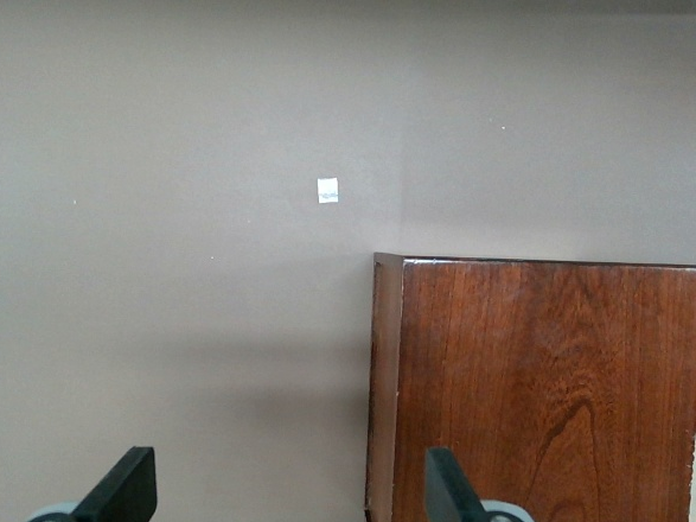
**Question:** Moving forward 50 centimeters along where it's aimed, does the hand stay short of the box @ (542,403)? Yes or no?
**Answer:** no

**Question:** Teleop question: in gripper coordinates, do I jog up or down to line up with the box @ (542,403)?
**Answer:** down

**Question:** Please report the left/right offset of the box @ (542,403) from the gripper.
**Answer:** 19.4 centimeters to the right

